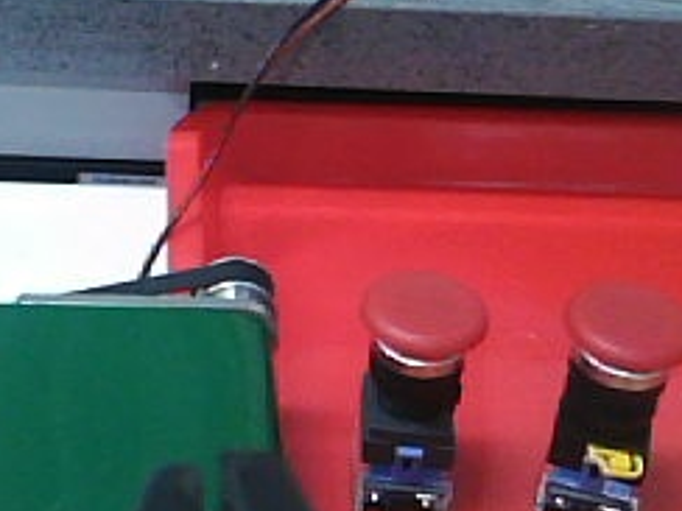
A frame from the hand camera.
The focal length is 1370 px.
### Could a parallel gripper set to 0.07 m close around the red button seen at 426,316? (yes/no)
Yes

